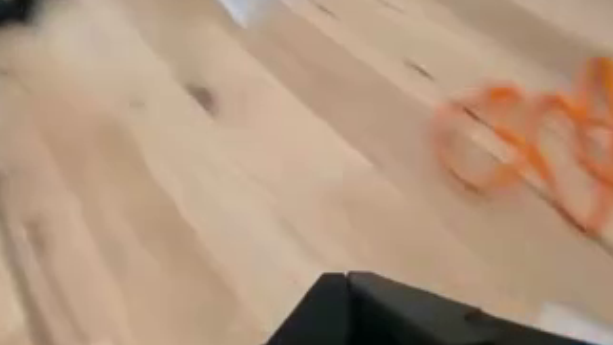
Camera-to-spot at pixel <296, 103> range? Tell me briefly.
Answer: Somewhere near 33.6 centimetres.
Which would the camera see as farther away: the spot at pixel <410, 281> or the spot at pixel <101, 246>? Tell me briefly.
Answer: Probably the spot at pixel <101, 246>.
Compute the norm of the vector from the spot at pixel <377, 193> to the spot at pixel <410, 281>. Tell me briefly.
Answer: Roughly 4.9 centimetres.
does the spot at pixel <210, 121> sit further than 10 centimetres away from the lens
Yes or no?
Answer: yes
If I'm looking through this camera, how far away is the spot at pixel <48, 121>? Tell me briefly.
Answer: 37.9 centimetres or so.
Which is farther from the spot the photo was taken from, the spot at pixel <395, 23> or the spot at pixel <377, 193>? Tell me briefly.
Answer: the spot at pixel <395, 23>
